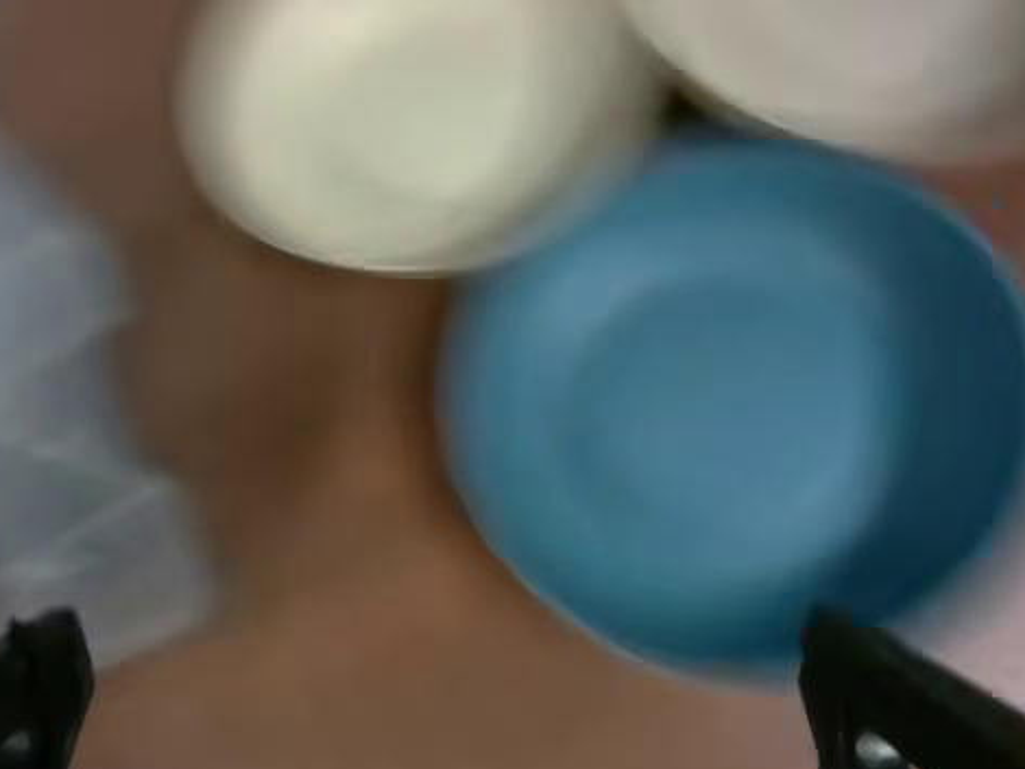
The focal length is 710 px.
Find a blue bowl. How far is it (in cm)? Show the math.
Location: (746, 410)
Endpoints: (513, 570), (982, 240)
Apparent size = √((982 - 513)² + (570 - 240)²) = 573 px
Real size ≈ 21.4 cm
Distance = focal length × real size / apparent size = 710 × 21.4 / 573 = 26.5 cm
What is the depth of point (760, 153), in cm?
28.6
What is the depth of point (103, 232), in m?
0.400
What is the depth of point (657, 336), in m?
0.308
